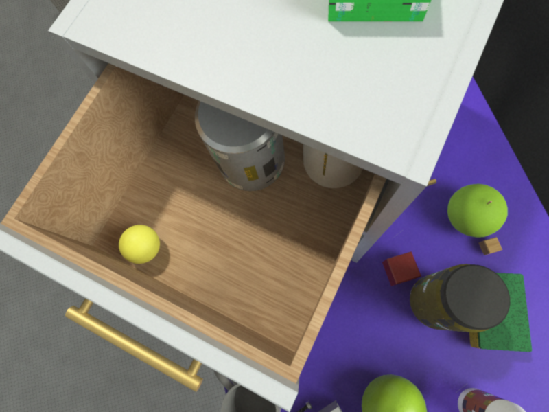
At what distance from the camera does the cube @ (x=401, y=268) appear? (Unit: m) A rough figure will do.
0.54 m.

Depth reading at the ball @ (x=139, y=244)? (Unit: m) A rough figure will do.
About 0.38 m from the camera.

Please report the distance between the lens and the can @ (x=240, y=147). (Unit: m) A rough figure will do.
The can @ (x=240, y=147) sits about 0.33 m away.

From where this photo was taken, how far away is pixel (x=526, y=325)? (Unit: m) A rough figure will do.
Pixel (x=526, y=325) sits about 0.51 m away.

